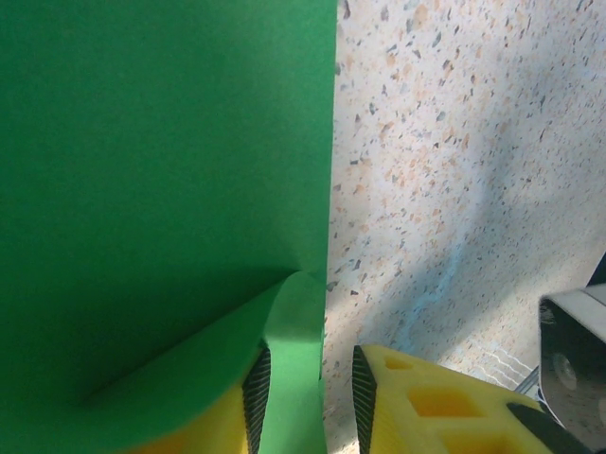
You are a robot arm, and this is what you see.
What's the depth to the green paper at <167, 125>?
A: 53 millimeters
B: 87 millimeters
A
Left or right of the claw is the green paper at <167, 125>?
A: left
B: right
A
how far up or down should you move the gripper, in its own frame, to line up on the green paper at <167, 125>?
A: 62 millimeters up
B: 62 millimeters down
A
